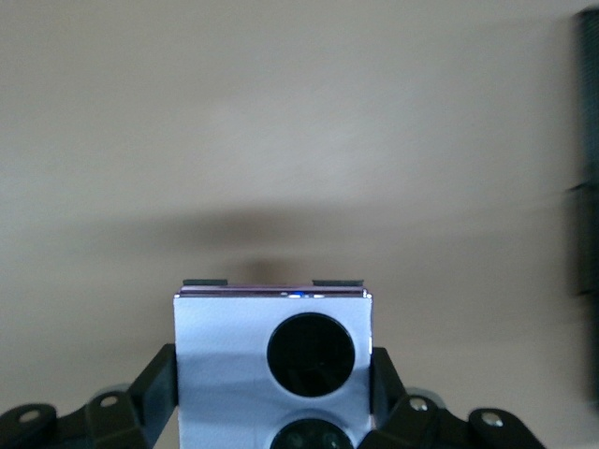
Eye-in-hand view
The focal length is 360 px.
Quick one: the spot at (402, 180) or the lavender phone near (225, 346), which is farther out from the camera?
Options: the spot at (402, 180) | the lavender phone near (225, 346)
the spot at (402, 180)

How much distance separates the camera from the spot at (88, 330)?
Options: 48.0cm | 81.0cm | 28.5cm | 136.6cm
28.5cm

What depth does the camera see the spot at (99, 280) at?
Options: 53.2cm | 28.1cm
28.1cm

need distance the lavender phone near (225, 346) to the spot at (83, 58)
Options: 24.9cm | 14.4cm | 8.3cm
24.9cm

